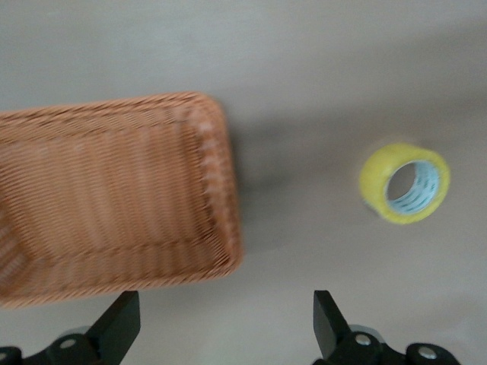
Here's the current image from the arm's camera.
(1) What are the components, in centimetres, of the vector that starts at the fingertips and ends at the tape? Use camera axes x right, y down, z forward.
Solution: [27.3, -5.1, 26.0]
